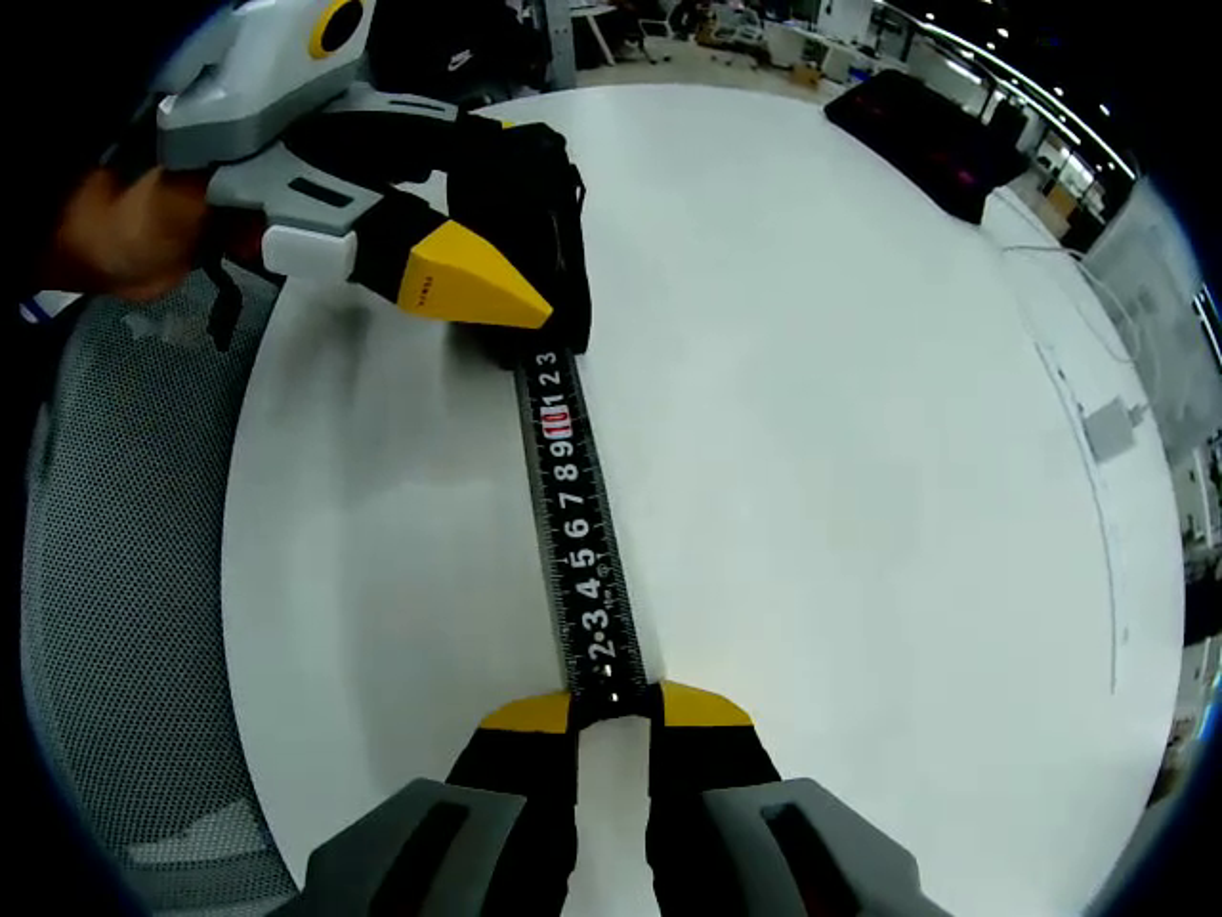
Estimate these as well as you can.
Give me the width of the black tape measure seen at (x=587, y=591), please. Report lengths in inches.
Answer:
0.9
